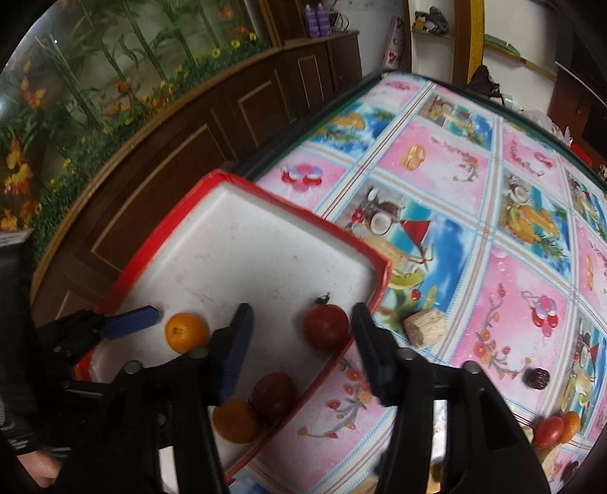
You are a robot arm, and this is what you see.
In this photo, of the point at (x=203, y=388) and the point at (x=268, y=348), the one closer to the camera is the point at (x=203, y=388).
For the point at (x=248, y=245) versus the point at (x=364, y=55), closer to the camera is the point at (x=248, y=245).
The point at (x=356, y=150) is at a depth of 247 millimeters.
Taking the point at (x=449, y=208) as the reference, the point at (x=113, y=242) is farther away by 455 millimeters.
